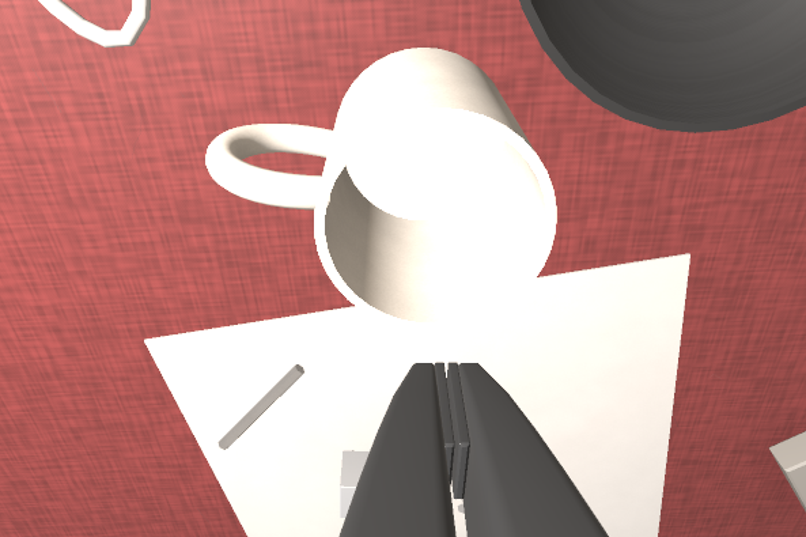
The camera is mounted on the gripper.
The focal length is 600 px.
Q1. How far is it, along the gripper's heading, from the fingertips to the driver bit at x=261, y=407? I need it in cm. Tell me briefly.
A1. 13.8 centimetres.

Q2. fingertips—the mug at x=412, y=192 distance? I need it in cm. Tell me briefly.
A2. I'd put it at 14.1 centimetres.

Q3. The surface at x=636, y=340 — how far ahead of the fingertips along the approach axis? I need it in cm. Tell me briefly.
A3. I'd say 14.3 centimetres.

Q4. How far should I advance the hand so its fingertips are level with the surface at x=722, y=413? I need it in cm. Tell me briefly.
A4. About 14.4 centimetres.

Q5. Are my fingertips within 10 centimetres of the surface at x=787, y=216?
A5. no

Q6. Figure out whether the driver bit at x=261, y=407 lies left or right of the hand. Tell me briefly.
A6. Hmm, left.

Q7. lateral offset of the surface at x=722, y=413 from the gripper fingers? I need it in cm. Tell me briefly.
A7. 16.7 centimetres right to line up with the surface at x=722, y=413.

